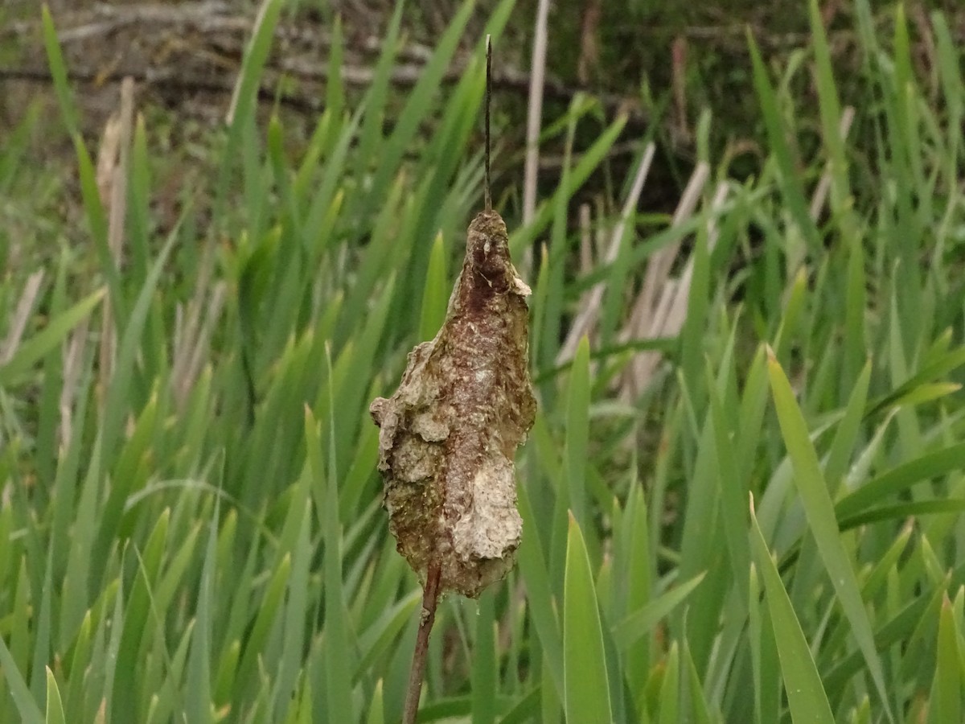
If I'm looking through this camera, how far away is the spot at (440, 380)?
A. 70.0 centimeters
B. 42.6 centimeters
A
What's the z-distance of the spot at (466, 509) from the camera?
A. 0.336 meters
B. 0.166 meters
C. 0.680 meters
C
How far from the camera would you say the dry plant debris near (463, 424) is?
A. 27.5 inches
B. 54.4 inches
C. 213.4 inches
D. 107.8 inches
A
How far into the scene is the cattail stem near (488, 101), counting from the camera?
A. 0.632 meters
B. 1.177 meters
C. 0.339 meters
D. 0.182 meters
A
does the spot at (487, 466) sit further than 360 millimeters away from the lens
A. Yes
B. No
A
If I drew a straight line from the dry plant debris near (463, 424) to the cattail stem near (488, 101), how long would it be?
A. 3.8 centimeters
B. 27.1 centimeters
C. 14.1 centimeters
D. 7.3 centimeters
C
